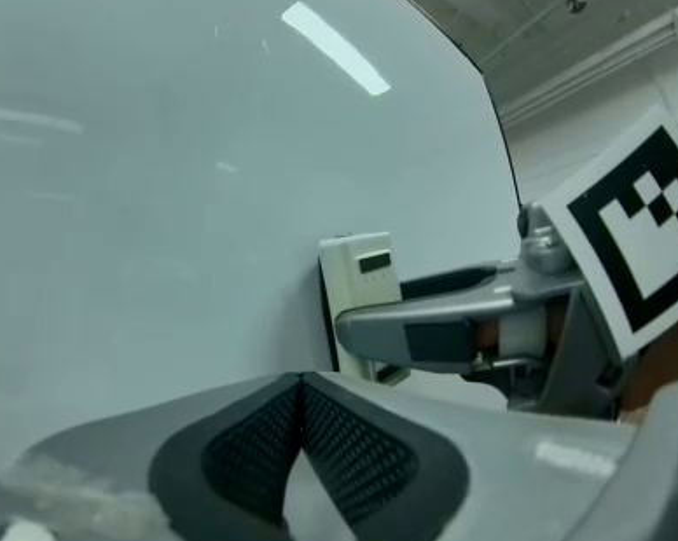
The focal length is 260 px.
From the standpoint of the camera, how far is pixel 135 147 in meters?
0.124

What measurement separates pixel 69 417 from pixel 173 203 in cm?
14.9

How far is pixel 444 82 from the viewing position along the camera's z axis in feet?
1.413

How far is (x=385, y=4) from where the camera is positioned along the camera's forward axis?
13.46 inches

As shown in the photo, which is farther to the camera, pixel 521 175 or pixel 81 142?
pixel 521 175

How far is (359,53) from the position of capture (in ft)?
0.897

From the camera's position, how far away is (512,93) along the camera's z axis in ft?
8.478

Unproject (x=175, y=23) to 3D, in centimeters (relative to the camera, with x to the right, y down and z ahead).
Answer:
(-12.6, -20.2, 13.2)

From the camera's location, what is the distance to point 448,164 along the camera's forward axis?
382mm

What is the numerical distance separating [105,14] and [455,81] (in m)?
0.610

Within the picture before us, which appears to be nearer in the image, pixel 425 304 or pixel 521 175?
pixel 425 304

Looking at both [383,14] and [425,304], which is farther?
[383,14]

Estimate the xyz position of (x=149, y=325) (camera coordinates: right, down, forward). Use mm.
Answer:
(-111, 37, 133)

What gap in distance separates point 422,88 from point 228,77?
0.331 meters

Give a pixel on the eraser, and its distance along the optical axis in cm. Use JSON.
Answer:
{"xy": [359, 288], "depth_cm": 17.2}

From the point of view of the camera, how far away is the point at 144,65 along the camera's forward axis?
121mm

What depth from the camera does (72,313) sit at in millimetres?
103

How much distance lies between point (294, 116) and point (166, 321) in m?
0.195
